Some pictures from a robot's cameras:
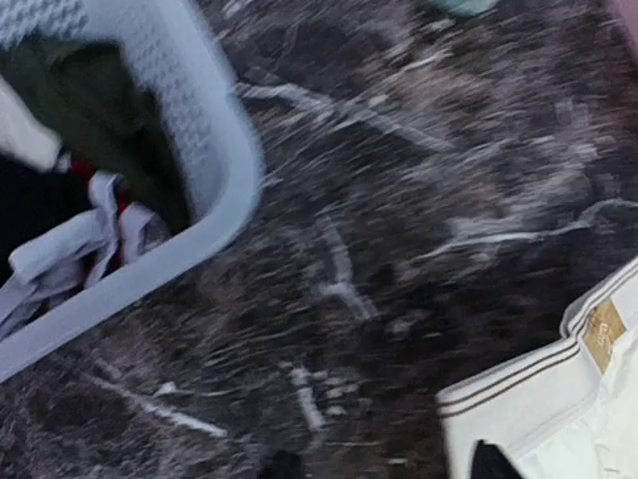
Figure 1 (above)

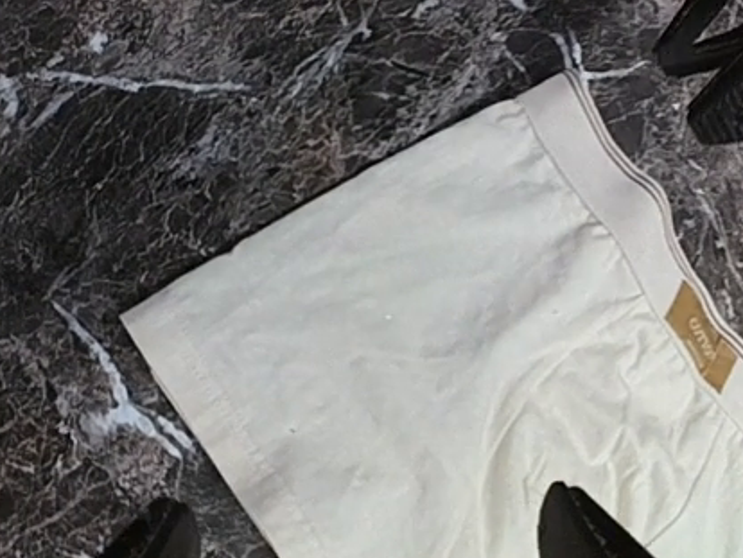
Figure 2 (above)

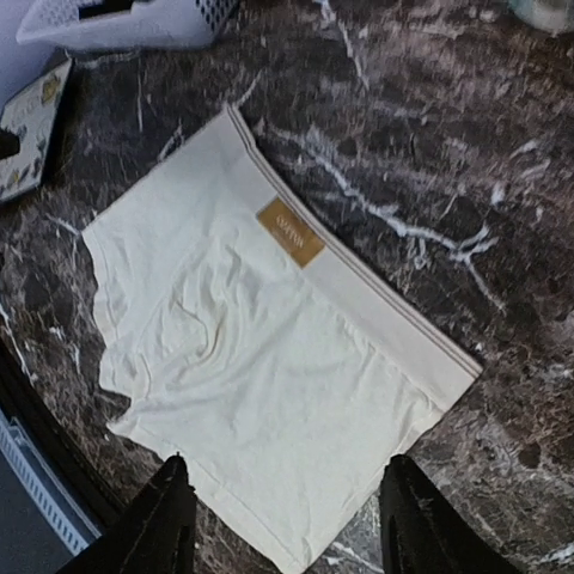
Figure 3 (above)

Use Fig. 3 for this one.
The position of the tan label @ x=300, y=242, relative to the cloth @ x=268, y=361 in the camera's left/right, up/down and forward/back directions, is 2 cm to the right, 8 cm up and 0 cm forward.
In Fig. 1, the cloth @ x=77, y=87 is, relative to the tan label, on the left.
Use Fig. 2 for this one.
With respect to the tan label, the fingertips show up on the left side of the frame.
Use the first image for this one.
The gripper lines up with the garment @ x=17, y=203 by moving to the left.
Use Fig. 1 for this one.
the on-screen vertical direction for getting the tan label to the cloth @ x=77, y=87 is up
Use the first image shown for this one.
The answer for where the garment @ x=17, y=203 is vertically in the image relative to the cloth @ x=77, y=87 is down.
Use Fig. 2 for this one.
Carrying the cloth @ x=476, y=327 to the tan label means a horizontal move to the right in the frame.
